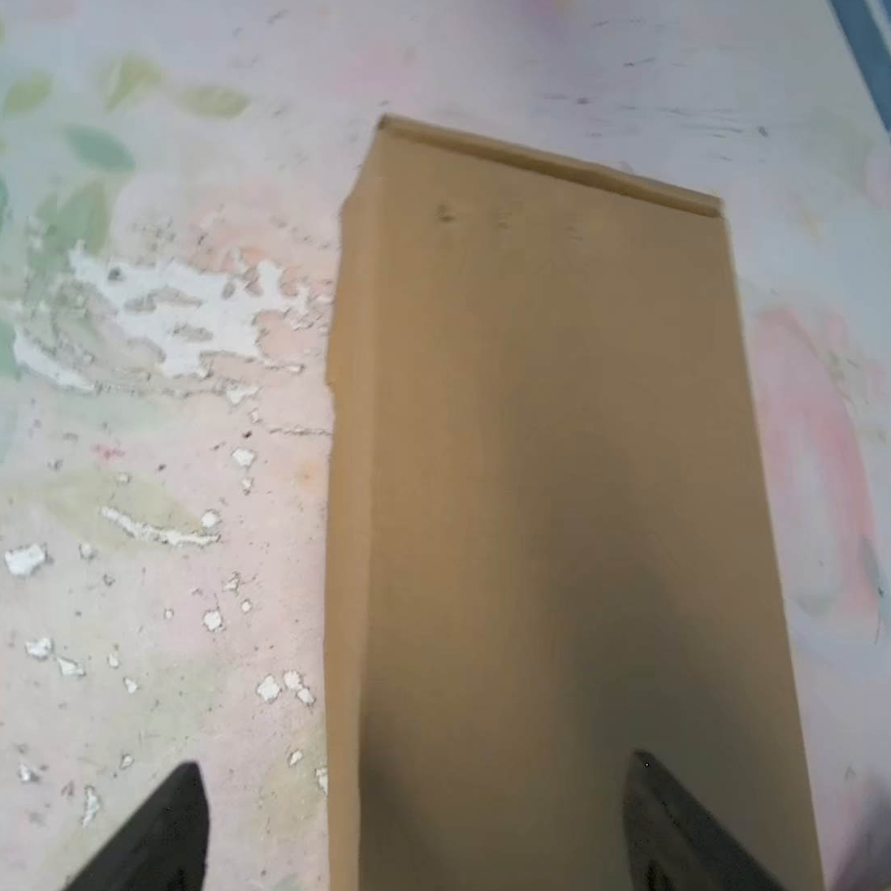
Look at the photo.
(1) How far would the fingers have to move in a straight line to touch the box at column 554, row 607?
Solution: Around 98 mm to the box at column 554, row 607.
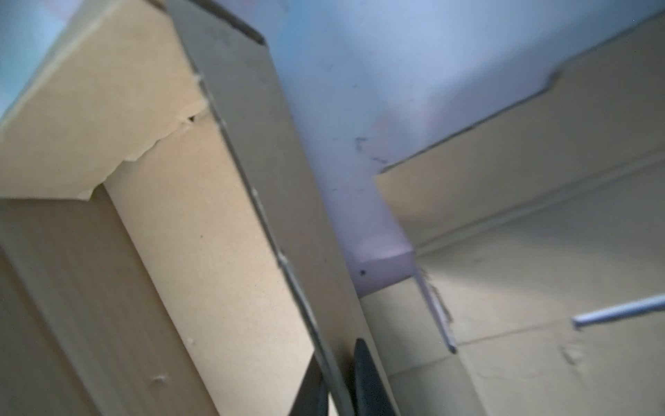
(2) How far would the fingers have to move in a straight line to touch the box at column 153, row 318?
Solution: Around 141 mm to the box at column 153, row 318.
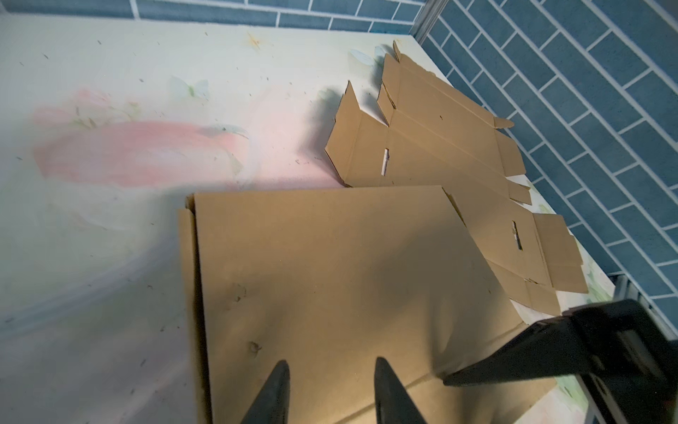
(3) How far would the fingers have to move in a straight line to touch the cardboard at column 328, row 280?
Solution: Around 85 mm to the cardboard at column 328, row 280.
